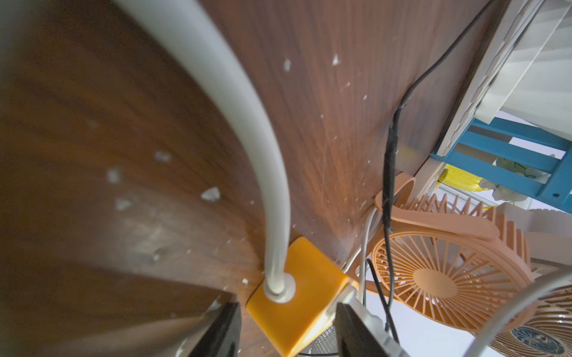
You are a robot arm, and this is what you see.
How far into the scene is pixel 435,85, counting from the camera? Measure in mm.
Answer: Pixel 435,85 is at a depth of 151 mm.
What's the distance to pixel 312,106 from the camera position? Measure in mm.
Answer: The camera is separated from pixel 312,106 by 67 mm.
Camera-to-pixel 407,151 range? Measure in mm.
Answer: Pixel 407,151 has a depth from the camera of 190 mm.
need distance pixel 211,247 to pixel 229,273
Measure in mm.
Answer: A string stretched from pixel 211,247 to pixel 229,273 would measure 22 mm.
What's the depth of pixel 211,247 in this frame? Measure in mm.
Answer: The depth of pixel 211,247 is 67 mm.
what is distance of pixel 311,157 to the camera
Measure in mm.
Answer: By my estimate, pixel 311,157 is 82 mm from the camera.
